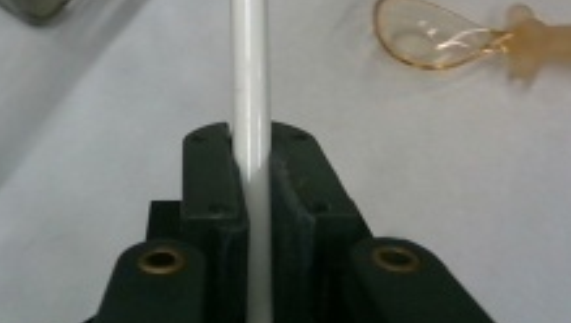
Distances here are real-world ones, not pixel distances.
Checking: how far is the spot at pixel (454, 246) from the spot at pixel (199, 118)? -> About 9.3 cm.
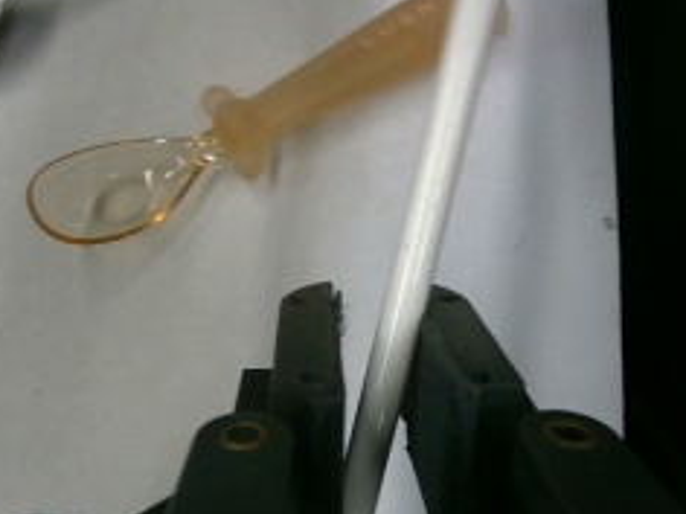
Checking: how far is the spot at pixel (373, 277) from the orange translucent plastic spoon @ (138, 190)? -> About 6.8 cm.
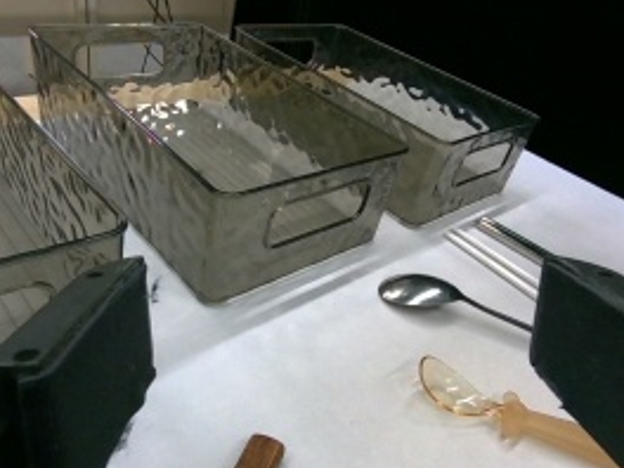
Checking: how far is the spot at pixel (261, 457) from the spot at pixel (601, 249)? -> About 36.9 cm.
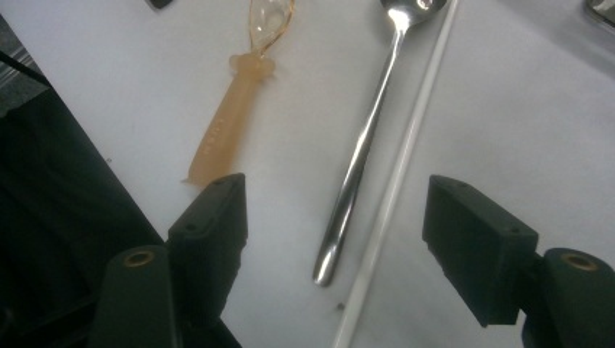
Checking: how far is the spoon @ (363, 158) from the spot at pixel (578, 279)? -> About 10.6 cm.
